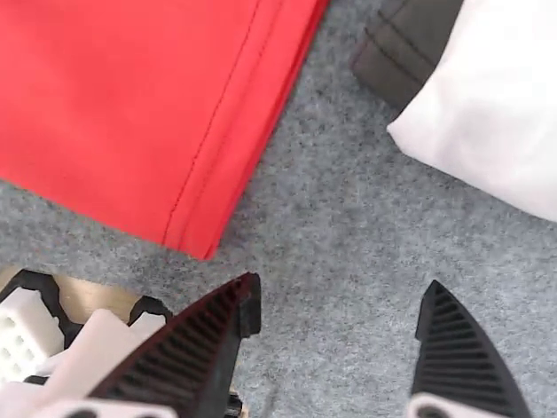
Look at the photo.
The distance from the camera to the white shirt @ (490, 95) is 4.2 inches.
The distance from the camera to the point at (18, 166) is 6.2 inches.
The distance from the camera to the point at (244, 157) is 6.0 inches.
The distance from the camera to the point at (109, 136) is 6.0 inches.
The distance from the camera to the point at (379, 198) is 6.4 inches.
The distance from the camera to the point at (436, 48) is 4.7 inches.
